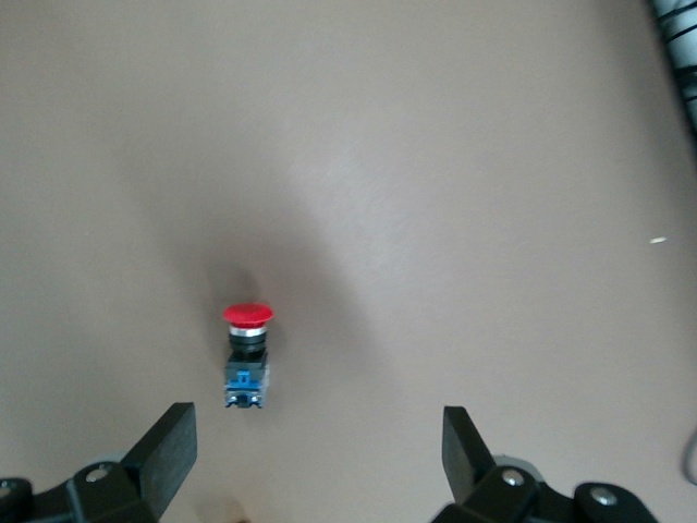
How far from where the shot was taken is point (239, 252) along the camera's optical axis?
0.345 m

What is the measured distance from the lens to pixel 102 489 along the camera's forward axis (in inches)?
3.97

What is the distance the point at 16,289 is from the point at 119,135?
0.489 ft

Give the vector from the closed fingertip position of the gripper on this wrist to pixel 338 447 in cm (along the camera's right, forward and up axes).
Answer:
(-0.1, 20.7, -10.3)

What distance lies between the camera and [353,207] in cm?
34.9

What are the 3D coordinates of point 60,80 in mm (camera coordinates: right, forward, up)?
(-223, 321, 141)

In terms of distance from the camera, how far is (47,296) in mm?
338

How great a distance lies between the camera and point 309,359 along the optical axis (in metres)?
0.360

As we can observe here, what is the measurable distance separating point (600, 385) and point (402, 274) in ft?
0.703

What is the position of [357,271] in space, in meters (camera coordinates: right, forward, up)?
(0.006, 0.355, -0.007)

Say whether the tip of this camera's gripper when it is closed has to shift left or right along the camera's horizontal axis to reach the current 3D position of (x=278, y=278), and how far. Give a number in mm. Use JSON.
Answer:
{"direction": "left", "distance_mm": 50}

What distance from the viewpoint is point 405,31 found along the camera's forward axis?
33.6 centimetres

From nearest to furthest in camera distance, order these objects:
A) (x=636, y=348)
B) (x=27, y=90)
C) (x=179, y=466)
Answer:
1. (x=179, y=466)
2. (x=27, y=90)
3. (x=636, y=348)

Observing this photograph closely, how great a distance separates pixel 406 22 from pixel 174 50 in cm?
18.4

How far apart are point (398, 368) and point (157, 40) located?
32.8cm

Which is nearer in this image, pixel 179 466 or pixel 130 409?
pixel 179 466

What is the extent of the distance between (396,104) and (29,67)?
11.15 inches

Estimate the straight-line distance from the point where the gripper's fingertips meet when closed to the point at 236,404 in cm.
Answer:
19.2

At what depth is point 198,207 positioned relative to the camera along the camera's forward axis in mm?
339

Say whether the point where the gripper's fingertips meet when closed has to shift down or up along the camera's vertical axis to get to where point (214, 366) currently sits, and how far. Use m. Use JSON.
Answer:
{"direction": "down", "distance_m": 0.028}

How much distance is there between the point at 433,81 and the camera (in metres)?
0.342

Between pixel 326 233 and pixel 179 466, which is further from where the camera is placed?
pixel 326 233

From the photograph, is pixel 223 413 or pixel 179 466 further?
pixel 223 413

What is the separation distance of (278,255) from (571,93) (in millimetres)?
281

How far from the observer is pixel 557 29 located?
34.5cm

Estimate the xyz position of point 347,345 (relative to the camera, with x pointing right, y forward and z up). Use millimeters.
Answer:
(-3, 361, -71)

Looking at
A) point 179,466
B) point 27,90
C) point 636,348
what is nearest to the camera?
point 179,466
